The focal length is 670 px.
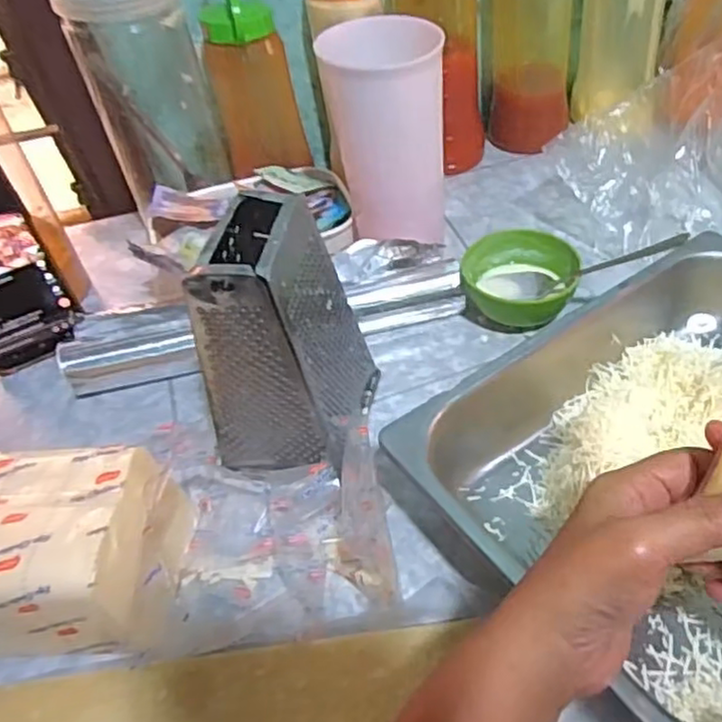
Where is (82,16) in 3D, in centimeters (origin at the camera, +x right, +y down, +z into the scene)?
(-20.1, -25.6, 54.9)

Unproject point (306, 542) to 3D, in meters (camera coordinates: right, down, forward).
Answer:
(-0.030, 0.112, 0.415)

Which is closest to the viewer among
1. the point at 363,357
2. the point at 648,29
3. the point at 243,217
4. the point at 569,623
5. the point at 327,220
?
the point at 569,623

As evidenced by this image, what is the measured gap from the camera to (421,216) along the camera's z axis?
1.778ft

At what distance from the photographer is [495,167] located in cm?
70.4

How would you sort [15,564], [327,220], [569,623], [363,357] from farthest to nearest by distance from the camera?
[327,220], [363,357], [15,564], [569,623]

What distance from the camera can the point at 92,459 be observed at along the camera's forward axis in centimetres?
40.0

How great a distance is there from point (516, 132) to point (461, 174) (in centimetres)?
7.5

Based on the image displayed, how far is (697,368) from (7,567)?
1.398ft

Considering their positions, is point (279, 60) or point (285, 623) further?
point (279, 60)

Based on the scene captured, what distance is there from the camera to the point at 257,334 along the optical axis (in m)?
0.38

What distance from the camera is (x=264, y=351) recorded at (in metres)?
0.39

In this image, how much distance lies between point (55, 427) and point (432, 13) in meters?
0.49

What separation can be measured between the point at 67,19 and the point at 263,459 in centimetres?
37.0

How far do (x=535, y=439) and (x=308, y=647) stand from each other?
19.7 centimetres

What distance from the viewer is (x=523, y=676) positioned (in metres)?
0.25

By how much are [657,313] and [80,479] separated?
1.327 feet

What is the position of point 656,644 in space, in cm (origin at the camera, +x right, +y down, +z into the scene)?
(16.3, 15.6, 33.9)

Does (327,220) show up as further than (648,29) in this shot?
No

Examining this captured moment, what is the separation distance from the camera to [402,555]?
1.352ft

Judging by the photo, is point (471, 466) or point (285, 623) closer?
point (285, 623)

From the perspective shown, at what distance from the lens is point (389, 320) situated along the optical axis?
54.2 centimetres

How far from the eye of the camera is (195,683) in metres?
0.36
